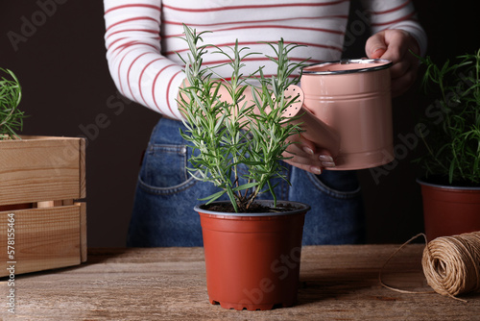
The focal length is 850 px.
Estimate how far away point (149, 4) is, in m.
1.455
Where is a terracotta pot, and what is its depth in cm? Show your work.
Pixel: (252, 257)
Edge pixels: (215, 303), (297, 203)
Size in the image = sqrt((297 - 215)^2 + (303 - 203)^2) = 129 px
Physical size ≈ 15.0 cm
Distance = focal length * physical size / size in the image = 850 * 15.0 / 129 = 98.8 cm
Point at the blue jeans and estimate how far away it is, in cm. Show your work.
Pixel: (184, 193)
Edge pixels: (136, 189), (361, 209)
Size in the image = sqrt((361 - 136)^2 + (209 - 189)^2) = 226 px
Physical size ≈ 41.1 cm
Distance = focal length * physical size / size in the image = 850 * 41.1 / 226 = 154.6 cm
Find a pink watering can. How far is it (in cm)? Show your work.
Pixel: (348, 111)
Edge pixels: (324, 62), (374, 166)
Size in the image = sqrt((374 - 324)^2 + (166 - 62)^2) = 115 px
Physical size ≈ 14.4 cm
Distance = focal length * physical size / size in the image = 850 * 14.4 / 115 = 106.4 cm
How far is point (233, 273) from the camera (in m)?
0.991
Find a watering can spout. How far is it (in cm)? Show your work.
Pixel: (311, 123)
Edge pixels: (285, 90), (337, 154)
Size in the image = sqrt((337 - 285)^2 + (154 - 90)^2) = 82 px
Physical size ≈ 10.0 cm
Distance = focal length * physical size / size in the image = 850 * 10.0 / 82 = 103.7 cm
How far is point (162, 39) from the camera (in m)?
1.535
